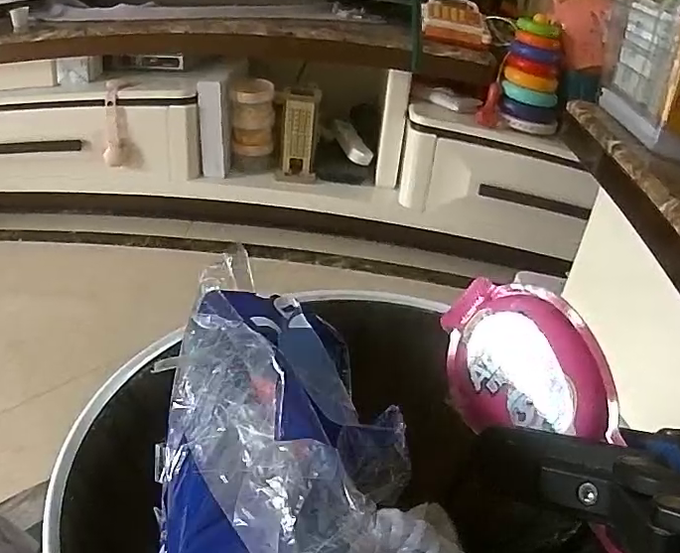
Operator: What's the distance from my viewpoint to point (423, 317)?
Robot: 25.1 centimeters
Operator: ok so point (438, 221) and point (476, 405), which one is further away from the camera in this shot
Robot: Point (438, 221)
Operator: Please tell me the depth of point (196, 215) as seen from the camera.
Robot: 128.8 centimeters
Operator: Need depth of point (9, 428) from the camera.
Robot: 79.3 centimeters
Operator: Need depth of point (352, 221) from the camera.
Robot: 128.5 centimeters
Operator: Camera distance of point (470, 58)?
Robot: 112.0 centimeters
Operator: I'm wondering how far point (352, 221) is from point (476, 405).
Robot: 112.8 centimeters
